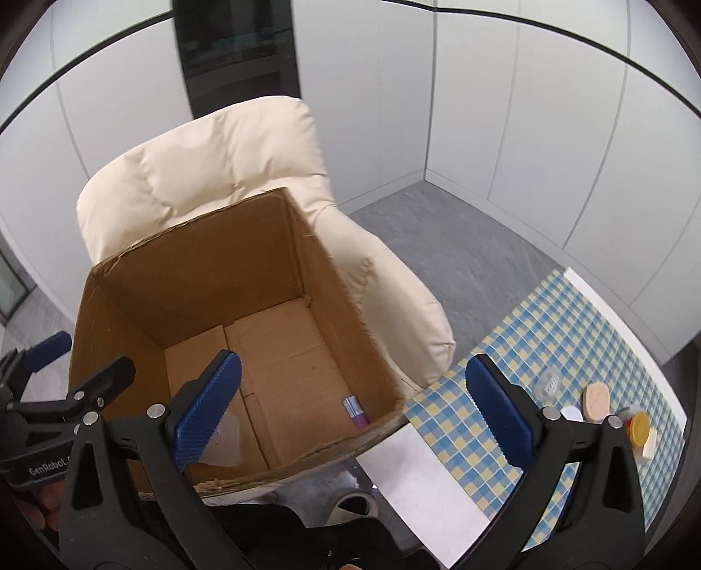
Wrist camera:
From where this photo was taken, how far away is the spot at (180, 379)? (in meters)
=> 0.353
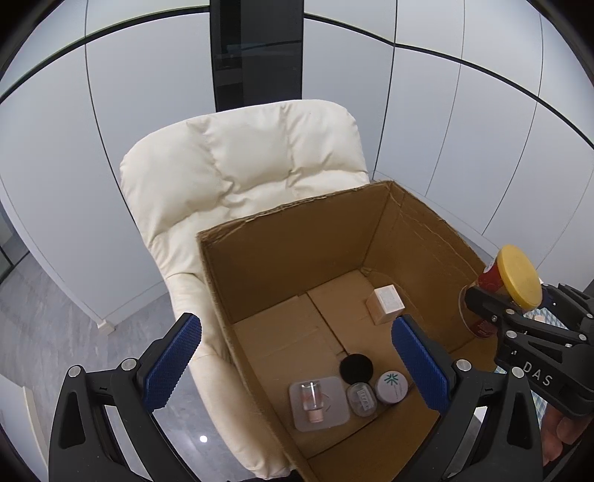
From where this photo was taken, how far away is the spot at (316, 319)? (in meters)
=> 0.394
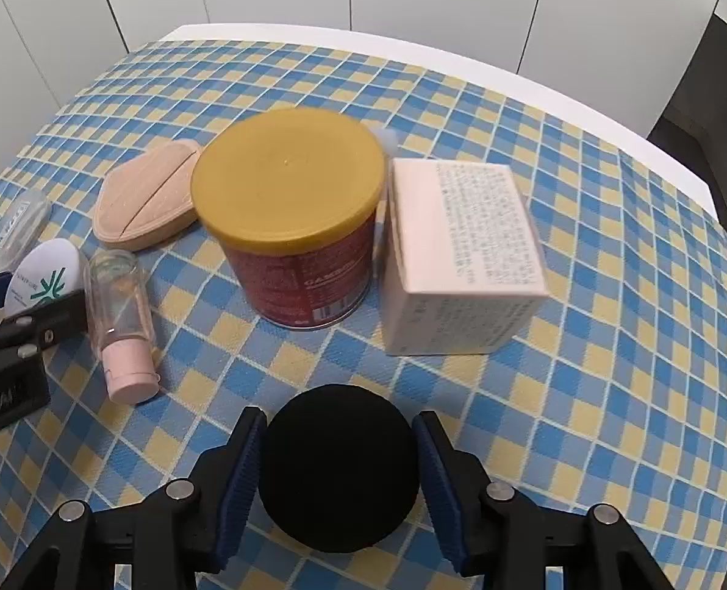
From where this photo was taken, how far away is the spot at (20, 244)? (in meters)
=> 0.151
